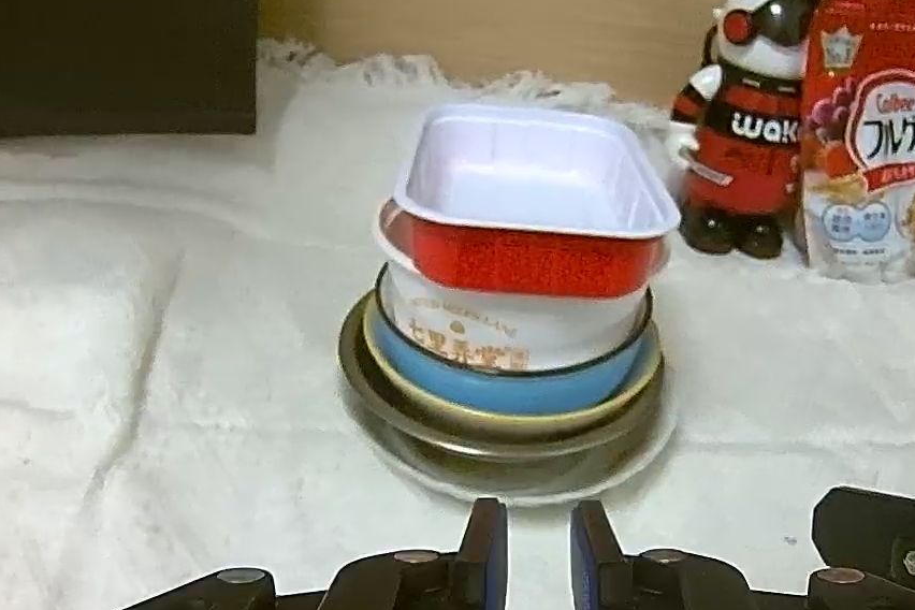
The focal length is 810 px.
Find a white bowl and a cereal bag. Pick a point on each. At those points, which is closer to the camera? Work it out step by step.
White bowl: at (462, 327), depth ~ 35.4 cm
Cereal bag: at (891, 60), depth ~ 58.9 cm
Compare the depths: 35.4 < 58.9
Closer to the camera: white bowl
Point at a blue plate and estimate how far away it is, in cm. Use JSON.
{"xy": [527, 394], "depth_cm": 36.8}
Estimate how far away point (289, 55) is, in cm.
64.7
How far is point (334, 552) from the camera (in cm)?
37.9
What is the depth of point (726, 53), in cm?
59.9
